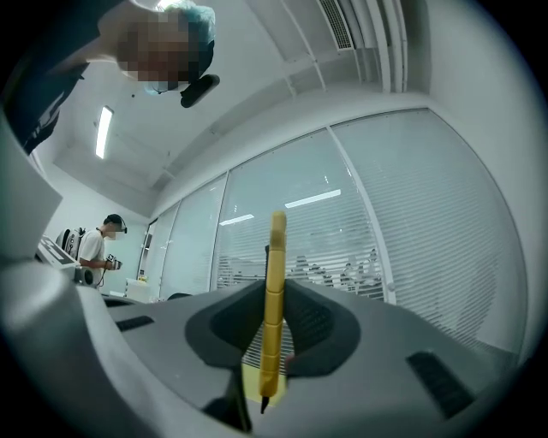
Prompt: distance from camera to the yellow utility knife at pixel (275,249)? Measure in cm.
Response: Approximately 10.7 cm.

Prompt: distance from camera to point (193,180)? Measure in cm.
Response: Depth: 177.3 cm.

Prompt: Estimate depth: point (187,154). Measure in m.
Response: That's 2.142 m.

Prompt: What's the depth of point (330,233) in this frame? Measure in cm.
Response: Maybe 62.3 cm.

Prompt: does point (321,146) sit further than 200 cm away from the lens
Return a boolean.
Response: false

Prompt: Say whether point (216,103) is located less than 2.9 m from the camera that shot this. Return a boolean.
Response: true

